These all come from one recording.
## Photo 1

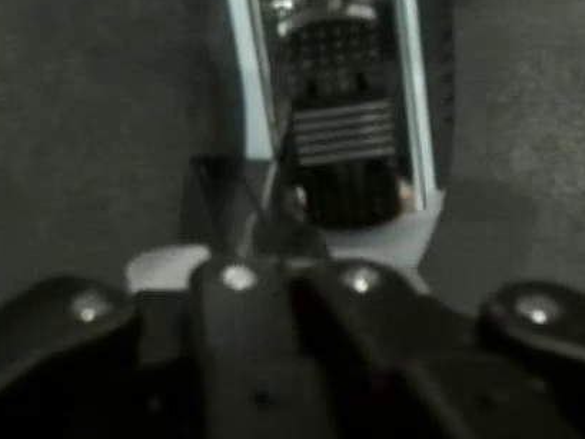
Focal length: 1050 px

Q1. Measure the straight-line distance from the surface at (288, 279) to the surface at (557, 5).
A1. Approximately 0.076 meters

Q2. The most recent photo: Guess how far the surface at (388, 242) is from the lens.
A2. Approximately 0.168 meters

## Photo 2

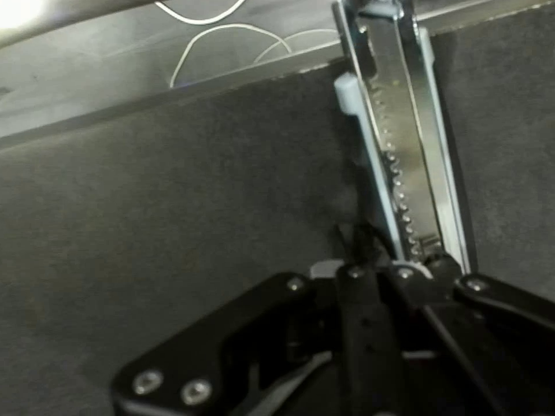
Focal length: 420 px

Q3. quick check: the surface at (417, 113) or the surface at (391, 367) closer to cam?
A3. The surface at (391, 367)

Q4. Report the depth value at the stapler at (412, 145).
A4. Approximately 0.143 meters

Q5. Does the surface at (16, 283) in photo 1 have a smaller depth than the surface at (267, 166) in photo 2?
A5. No

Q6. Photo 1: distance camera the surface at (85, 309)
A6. Approximately 0.116 meters

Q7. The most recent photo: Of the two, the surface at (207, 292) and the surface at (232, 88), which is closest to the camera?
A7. The surface at (232, 88)

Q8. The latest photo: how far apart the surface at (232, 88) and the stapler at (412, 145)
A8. Approximately 0.065 meters

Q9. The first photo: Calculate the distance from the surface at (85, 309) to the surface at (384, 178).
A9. Approximately 0.061 meters

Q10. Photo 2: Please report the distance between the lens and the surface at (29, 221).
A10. Approximately 0.168 meters

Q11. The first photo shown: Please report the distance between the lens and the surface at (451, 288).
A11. Approximately 0.207 meters

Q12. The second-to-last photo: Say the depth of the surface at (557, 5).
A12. Approximately 0.181 meters

